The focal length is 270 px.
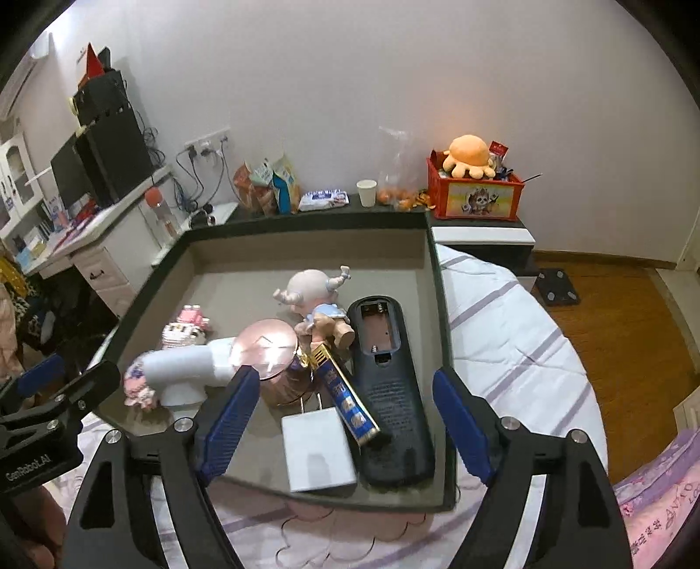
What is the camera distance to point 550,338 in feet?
0.613

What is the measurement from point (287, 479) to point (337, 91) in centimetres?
107.0

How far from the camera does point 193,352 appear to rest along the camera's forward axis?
0.168 meters

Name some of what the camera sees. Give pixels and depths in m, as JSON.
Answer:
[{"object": "white adapter", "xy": [316, 455], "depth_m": 0.138}, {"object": "navy remote", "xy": [389, 394], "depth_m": 0.170}, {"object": "shiny rose-copper tin", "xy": [274, 350], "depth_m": 0.158}, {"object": "tray", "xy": [306, 249], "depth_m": 0.282}, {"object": "blue-and-gold tube", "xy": [345, 398], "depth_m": 0.156}]

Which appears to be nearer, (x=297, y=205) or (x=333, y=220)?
(x=333, y=220)

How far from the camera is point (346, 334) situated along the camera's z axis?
0.634ft

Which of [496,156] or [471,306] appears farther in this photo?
[496,156]

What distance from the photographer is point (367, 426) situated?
13.8 cm

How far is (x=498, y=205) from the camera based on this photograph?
80.9 centimetres

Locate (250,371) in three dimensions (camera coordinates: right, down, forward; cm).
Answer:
(-3.8, 2.9, 10.1)

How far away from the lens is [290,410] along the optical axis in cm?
18.3

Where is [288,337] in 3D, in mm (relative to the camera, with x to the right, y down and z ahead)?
(-35, 23, 164)

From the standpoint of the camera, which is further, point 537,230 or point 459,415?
point 537,230

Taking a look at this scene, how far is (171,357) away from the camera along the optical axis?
6.22 inches

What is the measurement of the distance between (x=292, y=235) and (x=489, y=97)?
1014 mm

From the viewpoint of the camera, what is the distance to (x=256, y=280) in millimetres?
285

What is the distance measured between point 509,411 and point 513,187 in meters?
0.883

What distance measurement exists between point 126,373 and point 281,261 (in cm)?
20.7
